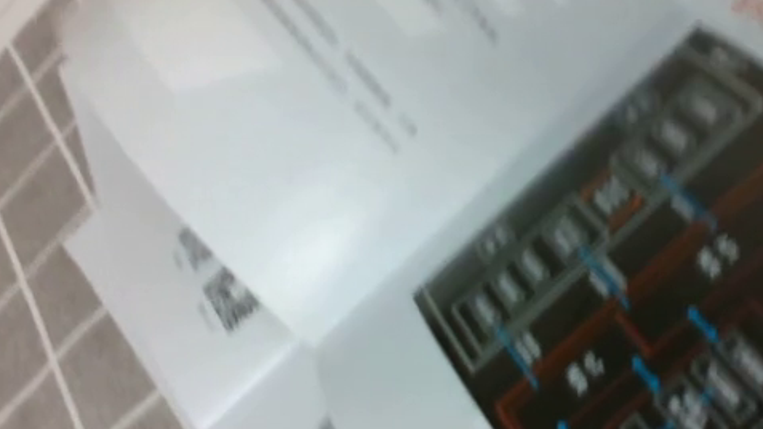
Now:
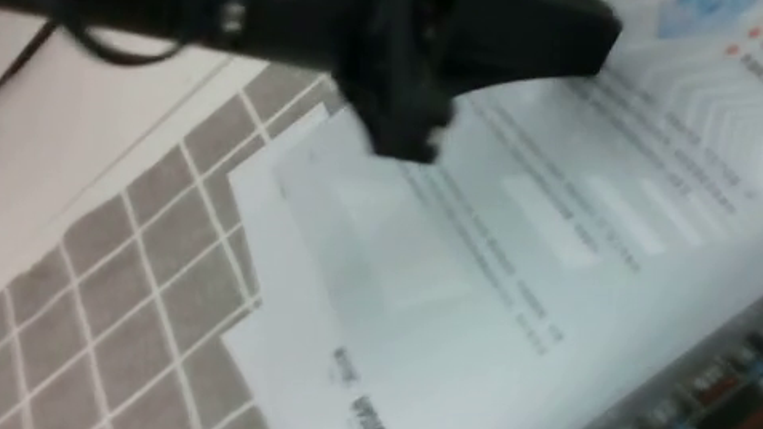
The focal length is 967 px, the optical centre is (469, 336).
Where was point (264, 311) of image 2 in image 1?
[104, 207]
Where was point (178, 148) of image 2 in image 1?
[7, 51]
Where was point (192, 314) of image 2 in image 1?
[33, 226]
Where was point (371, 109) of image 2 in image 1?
out of view
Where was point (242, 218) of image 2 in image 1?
[75, 113]
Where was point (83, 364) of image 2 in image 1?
out of view
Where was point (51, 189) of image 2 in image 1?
out of view
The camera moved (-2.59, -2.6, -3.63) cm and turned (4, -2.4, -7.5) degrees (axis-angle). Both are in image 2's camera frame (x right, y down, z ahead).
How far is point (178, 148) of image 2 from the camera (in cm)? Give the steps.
Same point in image 1: (7, 51)
Lens distortion: small
Corrected for the turn = (7, 51) rotated by (-4, 2.4, 7.5) degrees = (99, 75)
Disparity in x = 99 - 178 = -79 px
Pixels from centre = 99 - 469 = -370 px
Depth = (focal length * move right - pixels from centre * move ahead) / disparity = (967 * (-2.59) - (-370) * (-3.63)) / (-79) = (-2504.53 - 1343.1) / (-79) = -3847.63 / (-79) = 48.7 cm
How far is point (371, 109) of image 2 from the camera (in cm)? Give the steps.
Same point in image 1: out of view, so can't triangulate
Depth by eye ≈ 27.2 cm
